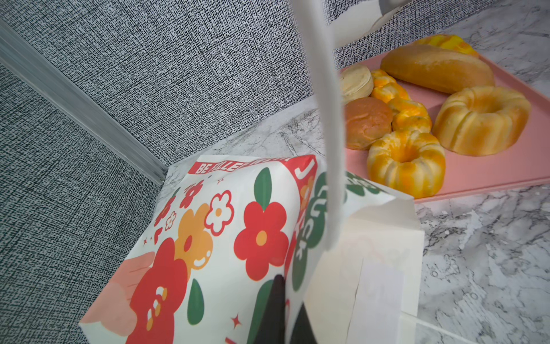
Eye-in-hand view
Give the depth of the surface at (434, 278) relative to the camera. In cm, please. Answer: About 20 cm
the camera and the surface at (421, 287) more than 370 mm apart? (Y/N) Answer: N
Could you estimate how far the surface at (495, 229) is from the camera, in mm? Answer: About 202 mm
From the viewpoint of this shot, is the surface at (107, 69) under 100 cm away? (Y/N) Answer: Y
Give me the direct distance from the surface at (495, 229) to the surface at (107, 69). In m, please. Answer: About 0.69 m
